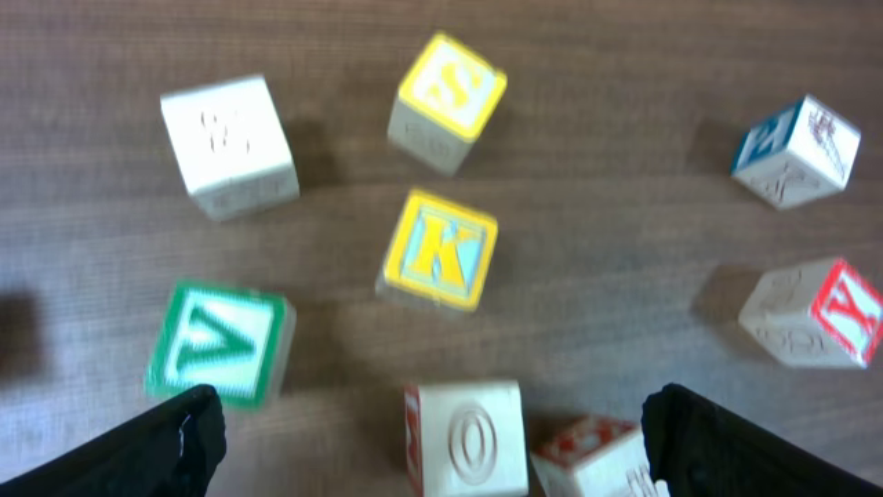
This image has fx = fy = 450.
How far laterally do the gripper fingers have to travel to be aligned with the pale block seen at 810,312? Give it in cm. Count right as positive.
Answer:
13.7
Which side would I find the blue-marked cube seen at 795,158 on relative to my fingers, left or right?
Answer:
right
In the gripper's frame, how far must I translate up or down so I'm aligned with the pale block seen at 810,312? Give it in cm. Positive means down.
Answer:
2.1
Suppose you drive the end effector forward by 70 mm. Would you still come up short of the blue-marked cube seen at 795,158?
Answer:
Yes.
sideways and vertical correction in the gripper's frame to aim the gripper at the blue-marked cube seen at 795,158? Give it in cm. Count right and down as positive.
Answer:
[14.6, -2.6]
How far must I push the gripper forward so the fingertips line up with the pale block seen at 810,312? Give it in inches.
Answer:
2.6
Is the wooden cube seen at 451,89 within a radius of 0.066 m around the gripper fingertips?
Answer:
No.
